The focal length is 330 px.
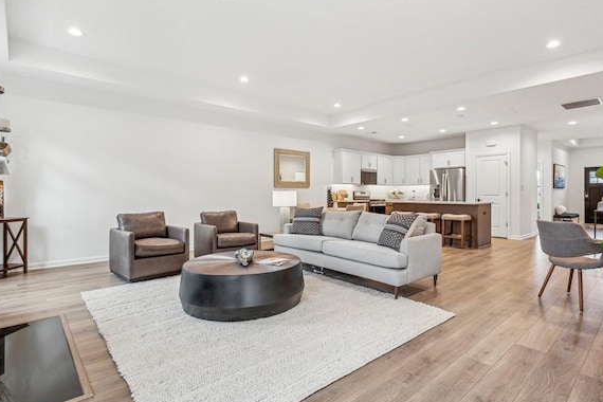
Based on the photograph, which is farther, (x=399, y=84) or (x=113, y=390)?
(x=399, y=84)

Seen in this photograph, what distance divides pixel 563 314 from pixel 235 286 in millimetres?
3006

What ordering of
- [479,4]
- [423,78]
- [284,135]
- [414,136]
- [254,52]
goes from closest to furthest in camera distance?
1. [479,4]
2. [254,52]
3. [423,78]
4. [284,135]
5. [414,136]

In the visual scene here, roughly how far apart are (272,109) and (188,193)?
235 centimetres

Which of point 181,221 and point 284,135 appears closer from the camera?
point 181,221

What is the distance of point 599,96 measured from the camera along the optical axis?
5320mm

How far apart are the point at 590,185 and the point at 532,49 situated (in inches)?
393

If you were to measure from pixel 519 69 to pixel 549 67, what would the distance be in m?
0.37

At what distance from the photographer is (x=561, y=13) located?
10.9 feet

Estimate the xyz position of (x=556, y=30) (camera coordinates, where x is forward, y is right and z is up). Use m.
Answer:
(3.67, 2.89, 1.93)

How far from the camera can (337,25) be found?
364cm

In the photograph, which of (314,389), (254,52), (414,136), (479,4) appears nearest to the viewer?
(314,389)

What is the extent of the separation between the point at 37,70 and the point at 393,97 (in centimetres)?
567

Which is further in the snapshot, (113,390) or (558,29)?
(558,29)

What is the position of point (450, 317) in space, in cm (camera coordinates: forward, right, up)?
(297, 133, -104)

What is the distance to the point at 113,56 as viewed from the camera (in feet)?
15.0

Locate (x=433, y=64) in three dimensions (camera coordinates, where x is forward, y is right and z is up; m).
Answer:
(4.72, 1.90, 1.97)

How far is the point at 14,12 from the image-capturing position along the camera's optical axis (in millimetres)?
3502

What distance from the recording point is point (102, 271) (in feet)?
15.7

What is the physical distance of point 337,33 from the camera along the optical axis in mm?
3824

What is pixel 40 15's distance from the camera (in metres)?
3.56

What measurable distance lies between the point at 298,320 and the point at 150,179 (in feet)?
13.7

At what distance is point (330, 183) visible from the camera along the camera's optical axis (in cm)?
881
